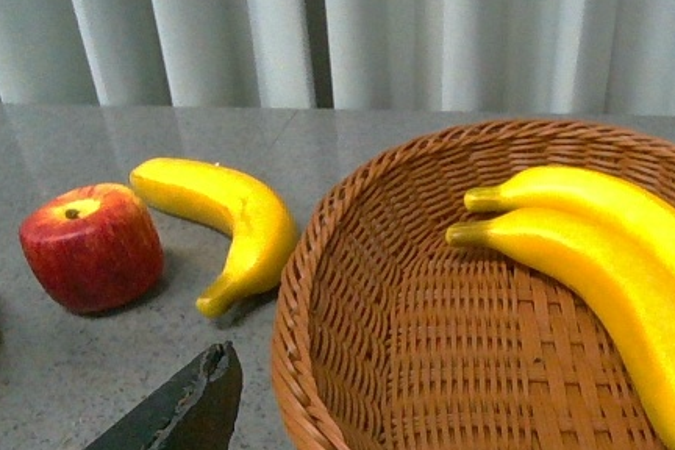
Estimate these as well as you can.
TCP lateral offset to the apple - left by 7.3 inches
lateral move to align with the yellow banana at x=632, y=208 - right by 4.4 inches
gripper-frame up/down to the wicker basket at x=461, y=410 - down by 5.7 inches
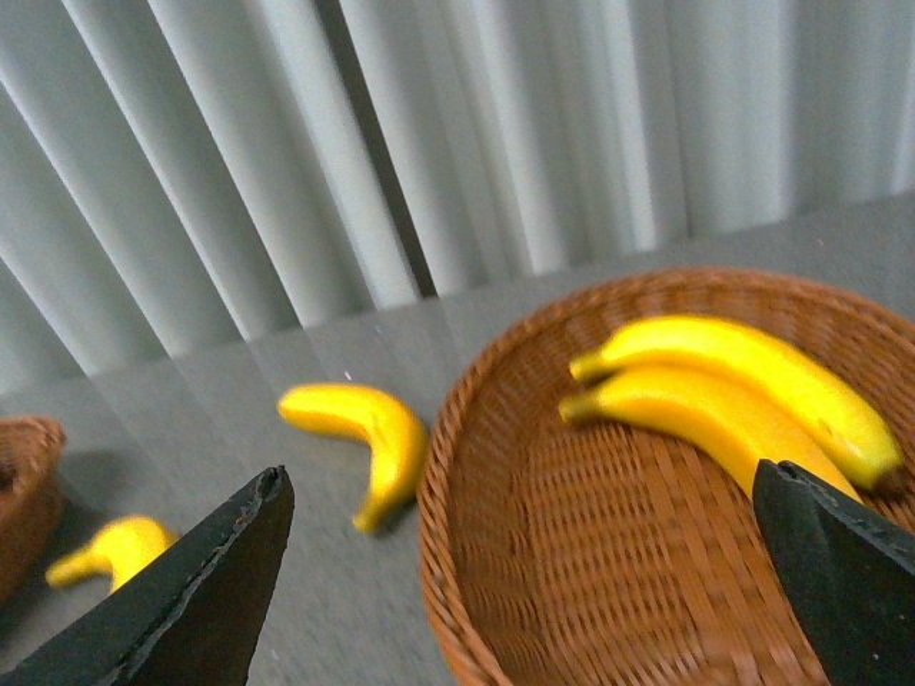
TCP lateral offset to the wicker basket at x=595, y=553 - right by 2.4 inches
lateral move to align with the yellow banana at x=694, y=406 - right by 4.6 inches
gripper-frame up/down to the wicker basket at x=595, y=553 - down by 6.3 inches
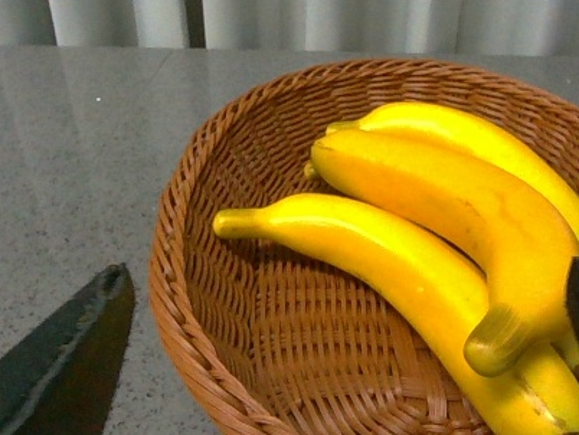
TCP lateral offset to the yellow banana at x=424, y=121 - right by 3.3 inches
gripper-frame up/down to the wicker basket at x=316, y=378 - down by 5.8 inches
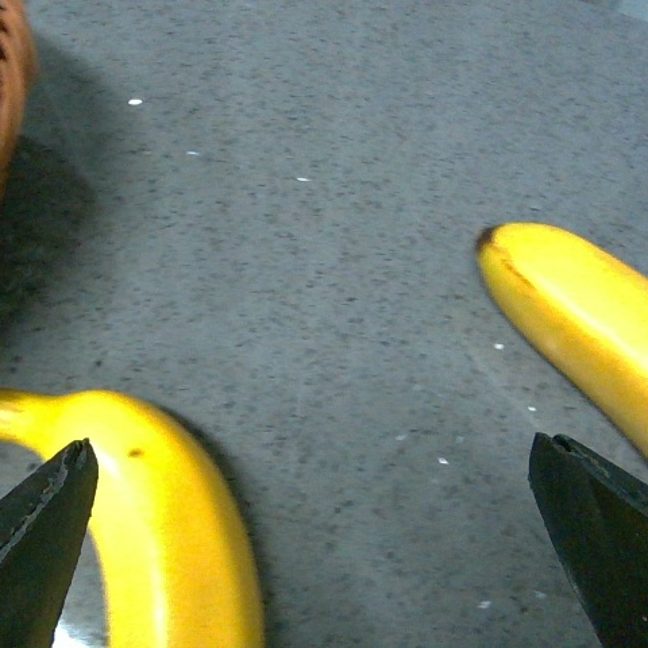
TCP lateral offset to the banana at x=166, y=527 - left by 1.2 inches
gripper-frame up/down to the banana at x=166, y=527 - down by 1.7 inches
